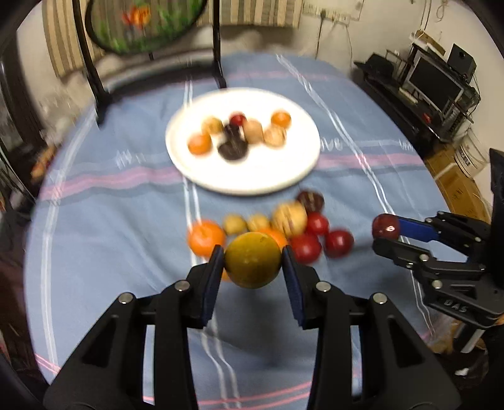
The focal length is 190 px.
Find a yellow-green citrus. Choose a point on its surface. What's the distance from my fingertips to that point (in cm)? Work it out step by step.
Where the fingertips would meet: pixel (251, 250), depth ≈ 13.1 cm
Yellow-green citrus: pixel (253, 260), depth ≈ 10.8 cm
Ahead = object depth − fingertip depth = 10.8 − 13.1 = -2.3 cm
Right of the fingertips ≈ 0.1 cm
Down from the fingertips ≈ 0.0 cm
Total distance = √(ahead² + right² + down²) = √((-2.3)² + 0.1² + 0.0²) = 2.3 cm
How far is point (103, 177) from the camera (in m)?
0.269
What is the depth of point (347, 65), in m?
1.010
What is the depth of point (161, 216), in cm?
24.5
